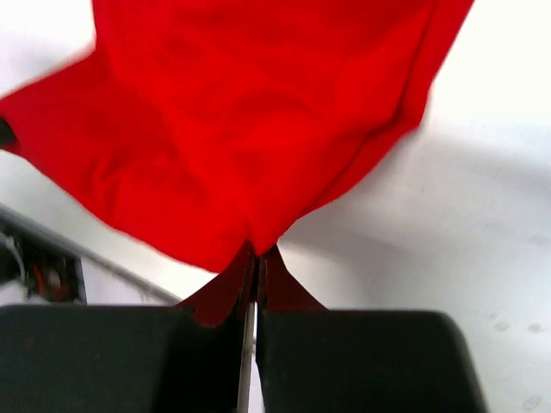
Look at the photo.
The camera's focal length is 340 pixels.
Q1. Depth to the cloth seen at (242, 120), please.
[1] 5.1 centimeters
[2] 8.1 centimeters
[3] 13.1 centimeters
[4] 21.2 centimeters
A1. 4

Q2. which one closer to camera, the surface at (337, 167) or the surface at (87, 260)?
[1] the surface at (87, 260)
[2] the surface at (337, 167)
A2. 2

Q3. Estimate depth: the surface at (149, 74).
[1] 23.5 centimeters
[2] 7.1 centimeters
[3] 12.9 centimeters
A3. 1

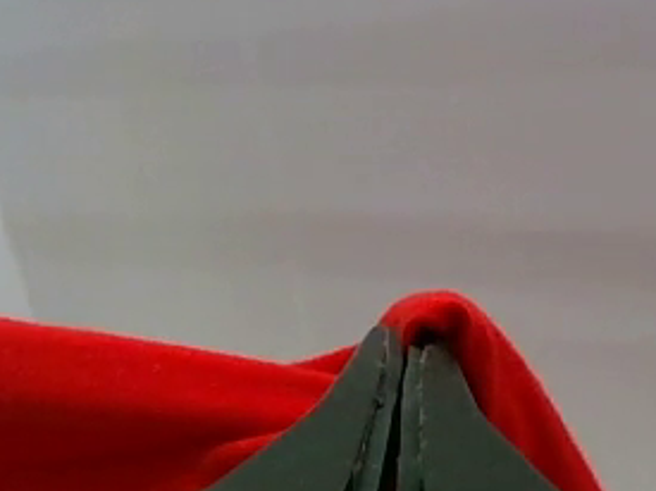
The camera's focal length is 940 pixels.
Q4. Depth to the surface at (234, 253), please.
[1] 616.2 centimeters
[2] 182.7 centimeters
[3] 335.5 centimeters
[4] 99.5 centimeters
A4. 4

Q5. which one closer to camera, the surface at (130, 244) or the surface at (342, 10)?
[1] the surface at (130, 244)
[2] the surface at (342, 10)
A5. 2

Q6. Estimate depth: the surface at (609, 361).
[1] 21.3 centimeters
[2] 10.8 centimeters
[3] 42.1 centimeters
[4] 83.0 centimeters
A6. 4

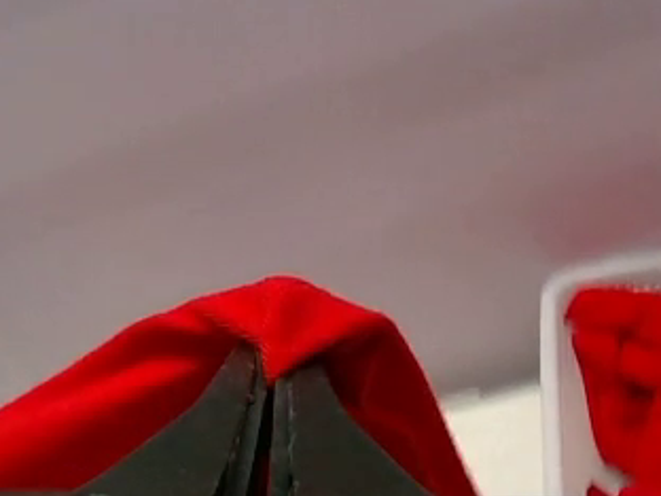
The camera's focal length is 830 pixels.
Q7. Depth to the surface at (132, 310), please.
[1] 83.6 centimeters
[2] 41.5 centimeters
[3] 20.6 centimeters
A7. 1

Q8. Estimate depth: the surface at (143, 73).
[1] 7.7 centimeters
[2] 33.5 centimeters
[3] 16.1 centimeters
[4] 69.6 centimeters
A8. 4

